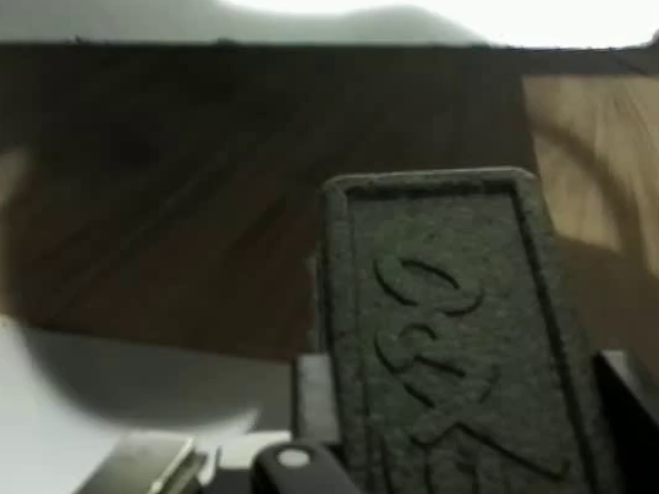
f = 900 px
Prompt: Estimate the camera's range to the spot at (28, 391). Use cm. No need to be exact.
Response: about 43 cm

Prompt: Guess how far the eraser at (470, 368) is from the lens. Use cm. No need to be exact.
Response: about 16 cm

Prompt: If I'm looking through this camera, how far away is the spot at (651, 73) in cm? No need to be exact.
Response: about 110 cm

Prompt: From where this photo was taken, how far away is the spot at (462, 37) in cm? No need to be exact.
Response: about 32 cm

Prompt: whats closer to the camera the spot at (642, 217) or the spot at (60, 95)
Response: the spot at (642, 217)

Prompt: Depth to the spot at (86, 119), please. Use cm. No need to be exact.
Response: about 87 cm

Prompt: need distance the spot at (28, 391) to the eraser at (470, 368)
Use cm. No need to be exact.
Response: about 33 cm

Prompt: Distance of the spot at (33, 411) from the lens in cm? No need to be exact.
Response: about 42 cm

